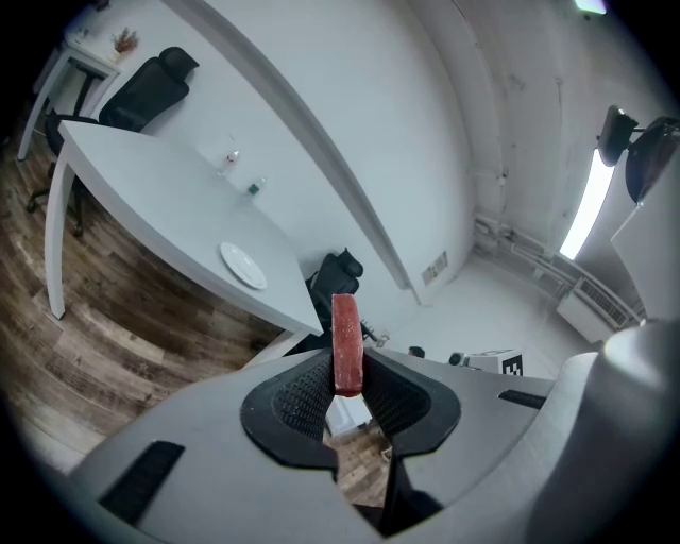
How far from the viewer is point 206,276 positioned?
0.296 metres

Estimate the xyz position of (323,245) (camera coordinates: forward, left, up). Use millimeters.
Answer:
(1508, 183, 247)

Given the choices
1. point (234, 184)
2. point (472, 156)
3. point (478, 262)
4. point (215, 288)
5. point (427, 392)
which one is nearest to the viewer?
point (427, 392)

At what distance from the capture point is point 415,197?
1464mm

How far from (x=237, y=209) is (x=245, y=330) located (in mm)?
934

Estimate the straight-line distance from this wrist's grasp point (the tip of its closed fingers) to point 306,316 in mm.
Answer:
465

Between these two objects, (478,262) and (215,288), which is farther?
(478,262)

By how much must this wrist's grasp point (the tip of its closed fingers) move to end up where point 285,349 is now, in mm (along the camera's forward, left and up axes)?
(448, 226, -240)

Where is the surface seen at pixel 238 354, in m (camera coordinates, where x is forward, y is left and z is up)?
(0.923, 0.718, -0.569)

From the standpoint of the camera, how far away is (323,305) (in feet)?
3.098

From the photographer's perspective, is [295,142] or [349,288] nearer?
[295,142]

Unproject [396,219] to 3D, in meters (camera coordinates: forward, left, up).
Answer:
(1.510, -0.536, 0.523)

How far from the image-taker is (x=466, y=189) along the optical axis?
5.645 feet

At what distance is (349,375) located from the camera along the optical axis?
0.285 ft

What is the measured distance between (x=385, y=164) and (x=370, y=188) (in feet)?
0.820

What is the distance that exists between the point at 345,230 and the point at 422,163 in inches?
39.82

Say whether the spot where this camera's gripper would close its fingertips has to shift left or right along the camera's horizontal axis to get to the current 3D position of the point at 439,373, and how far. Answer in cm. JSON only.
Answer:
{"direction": "right", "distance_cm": 4.0}

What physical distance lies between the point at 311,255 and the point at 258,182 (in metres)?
0.777

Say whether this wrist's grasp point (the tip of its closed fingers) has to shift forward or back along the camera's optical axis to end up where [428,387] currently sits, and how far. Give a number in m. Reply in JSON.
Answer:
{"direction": "back", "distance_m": 0.054}

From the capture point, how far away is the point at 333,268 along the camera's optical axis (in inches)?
56.19

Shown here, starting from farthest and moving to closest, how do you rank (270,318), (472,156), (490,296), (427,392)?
(490,296) → (472,156) → (270,318) → (427,392)

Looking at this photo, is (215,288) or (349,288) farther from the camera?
(349,288)

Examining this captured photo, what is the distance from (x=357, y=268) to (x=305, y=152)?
110.6 centimetres

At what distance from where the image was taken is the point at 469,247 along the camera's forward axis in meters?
2.481

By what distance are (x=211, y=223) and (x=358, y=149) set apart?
1.116 meters

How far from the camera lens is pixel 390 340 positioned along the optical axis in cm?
272.8

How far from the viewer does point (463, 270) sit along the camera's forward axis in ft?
8.754
